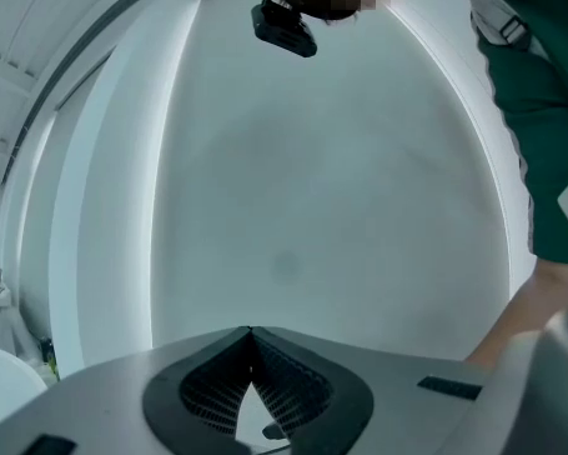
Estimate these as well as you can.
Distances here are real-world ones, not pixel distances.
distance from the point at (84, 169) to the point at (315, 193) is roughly 0.466 metres
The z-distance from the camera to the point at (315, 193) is 0.329 metres.
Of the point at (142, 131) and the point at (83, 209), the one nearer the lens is the point at (83, 209).
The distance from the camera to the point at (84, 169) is 0.247 metres.
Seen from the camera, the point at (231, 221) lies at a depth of 0.349 metres.
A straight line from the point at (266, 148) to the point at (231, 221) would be 0.163 metres long.
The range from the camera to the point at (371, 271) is 0.291 metres.
